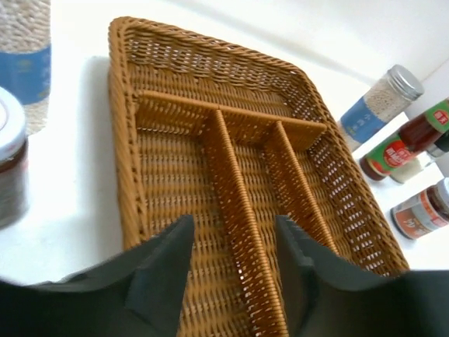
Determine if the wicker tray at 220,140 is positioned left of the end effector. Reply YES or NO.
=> YES
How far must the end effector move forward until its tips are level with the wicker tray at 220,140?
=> 15.7 cm
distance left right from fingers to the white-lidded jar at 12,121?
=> 13.0 cm left
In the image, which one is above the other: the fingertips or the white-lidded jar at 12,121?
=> the white-lidded jar at 12,121
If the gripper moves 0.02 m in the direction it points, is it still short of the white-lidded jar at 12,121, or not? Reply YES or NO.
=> YES
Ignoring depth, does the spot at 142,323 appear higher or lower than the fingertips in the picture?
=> lower
